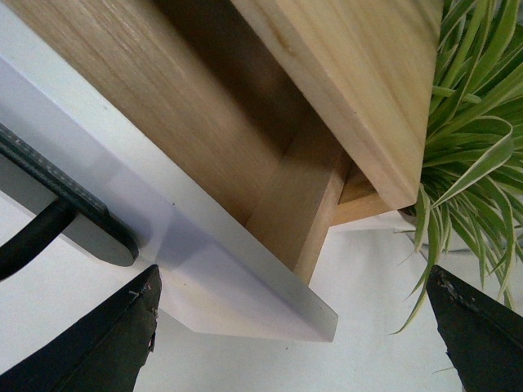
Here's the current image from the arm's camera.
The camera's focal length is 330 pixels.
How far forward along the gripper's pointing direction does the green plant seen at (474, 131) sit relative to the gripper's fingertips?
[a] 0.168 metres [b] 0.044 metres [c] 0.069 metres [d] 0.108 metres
a

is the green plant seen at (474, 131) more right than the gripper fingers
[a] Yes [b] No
a

